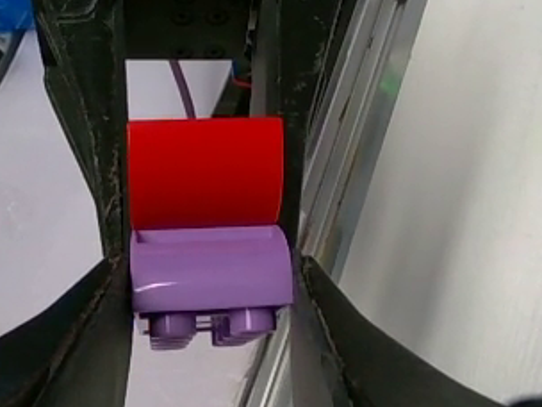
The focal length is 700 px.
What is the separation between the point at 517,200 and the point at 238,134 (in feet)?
0.906

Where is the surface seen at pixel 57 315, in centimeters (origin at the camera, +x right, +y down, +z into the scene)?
(-3.2, 1.7, 10.5)

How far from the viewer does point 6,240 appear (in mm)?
650

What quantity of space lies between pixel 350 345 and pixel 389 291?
1.029ft

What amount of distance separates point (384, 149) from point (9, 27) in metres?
0.563

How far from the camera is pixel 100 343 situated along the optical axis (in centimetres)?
10.6

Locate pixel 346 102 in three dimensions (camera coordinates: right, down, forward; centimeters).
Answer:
(5.2, -7.0, 48.9)

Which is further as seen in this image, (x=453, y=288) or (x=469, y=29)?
(x=469, y=29)

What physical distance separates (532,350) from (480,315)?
32 mm

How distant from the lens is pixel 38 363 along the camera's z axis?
3.42 inches

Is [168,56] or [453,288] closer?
[168,56]

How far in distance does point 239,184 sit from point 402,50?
363 millimetres

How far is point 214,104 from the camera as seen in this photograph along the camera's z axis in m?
0.563

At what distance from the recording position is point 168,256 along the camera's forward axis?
13.7cm

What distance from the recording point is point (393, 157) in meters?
0.441

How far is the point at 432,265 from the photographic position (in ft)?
1.294

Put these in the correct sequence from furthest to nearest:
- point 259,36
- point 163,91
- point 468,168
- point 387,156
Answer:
point 163,91
point 387,156
point 468,168
point 259,36

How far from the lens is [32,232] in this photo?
63.0 centimetres

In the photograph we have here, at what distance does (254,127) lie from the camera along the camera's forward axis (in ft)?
0.476

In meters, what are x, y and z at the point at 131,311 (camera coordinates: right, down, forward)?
(-0.027, 0.020, 0.132)

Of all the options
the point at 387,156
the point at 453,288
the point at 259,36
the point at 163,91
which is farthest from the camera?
the point at 163,91

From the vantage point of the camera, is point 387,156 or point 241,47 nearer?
point 241,47

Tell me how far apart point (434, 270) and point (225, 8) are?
23.9 cm
